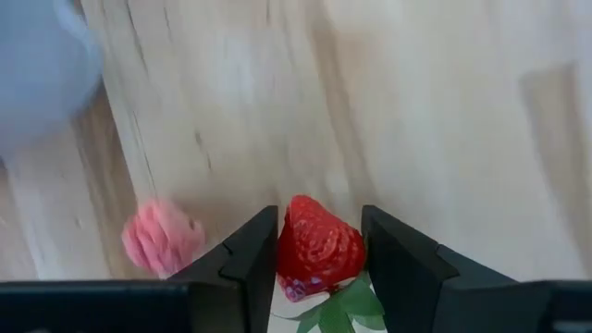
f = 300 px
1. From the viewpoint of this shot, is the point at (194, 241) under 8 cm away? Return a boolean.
False
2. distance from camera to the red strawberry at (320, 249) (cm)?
9.0 cm
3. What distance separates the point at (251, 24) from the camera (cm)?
12.6 cm
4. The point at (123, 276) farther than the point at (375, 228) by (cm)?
2.7 cm
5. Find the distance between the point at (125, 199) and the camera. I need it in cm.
11.9 cm
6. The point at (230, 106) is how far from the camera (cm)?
12.5 cm
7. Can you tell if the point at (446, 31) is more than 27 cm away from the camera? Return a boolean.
False
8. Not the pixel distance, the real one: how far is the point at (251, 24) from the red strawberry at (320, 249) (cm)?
9.7 cm
